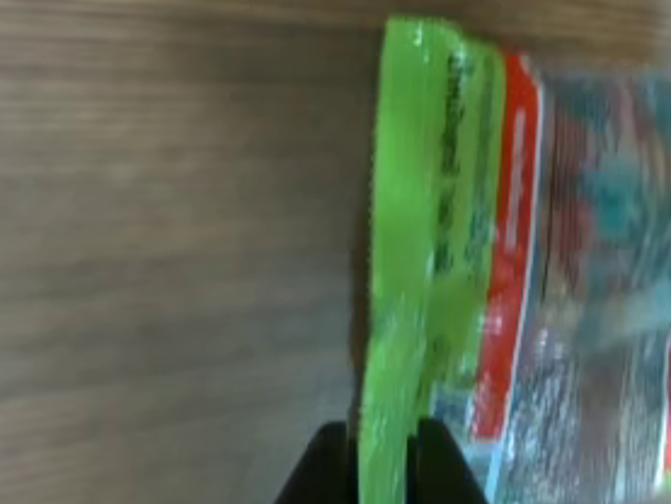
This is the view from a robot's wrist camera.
From the lens, the point at (x=553, y=364) is about 198 mm away.
The estimated depth of the point at (x=3, y=493) from the camera is 171 mm.
The camera is separated from the point at (x=6, y=192) by 152 mm.
From where the picture was taken, the point at (x=422, y=277) is about 181 mm away.
The camera is separated from the point at (x=221, y=311) by 180 mm.
The camera is separated from the point at (x=425, y=187) by 175 mm.
